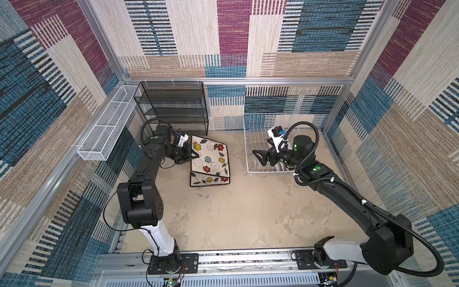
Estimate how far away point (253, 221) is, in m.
0.856
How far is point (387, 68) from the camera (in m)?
0.753
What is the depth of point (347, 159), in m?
1.049
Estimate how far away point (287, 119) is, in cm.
120.7
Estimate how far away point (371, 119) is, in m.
0.856
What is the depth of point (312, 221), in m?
0.856
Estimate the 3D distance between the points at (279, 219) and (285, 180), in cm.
22.0
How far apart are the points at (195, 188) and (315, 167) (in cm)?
62.0
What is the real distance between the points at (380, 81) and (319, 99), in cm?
32.0
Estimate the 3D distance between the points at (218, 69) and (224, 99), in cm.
19.1
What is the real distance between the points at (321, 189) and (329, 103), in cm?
76.8
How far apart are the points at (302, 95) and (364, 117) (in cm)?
33.9
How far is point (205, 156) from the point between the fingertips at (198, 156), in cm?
3.4
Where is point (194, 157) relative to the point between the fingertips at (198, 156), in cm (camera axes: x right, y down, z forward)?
-0.8, 0.5, -3.9
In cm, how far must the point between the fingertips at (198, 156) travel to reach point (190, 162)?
6.3
